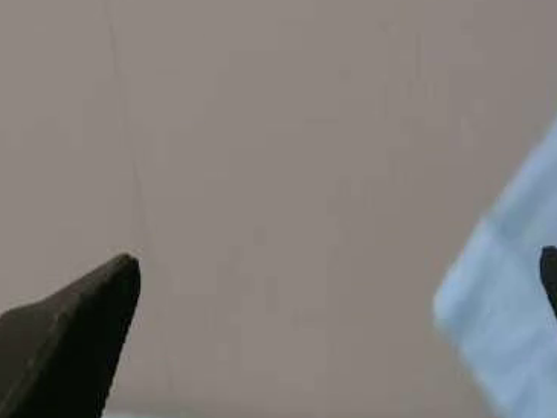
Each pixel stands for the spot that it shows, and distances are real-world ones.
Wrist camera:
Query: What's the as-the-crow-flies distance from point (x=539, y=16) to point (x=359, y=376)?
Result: Straight line: 352 millimetres.
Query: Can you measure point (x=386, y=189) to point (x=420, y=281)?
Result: Around 87 millimetres.
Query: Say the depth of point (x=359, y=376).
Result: That's 603 millimetres.
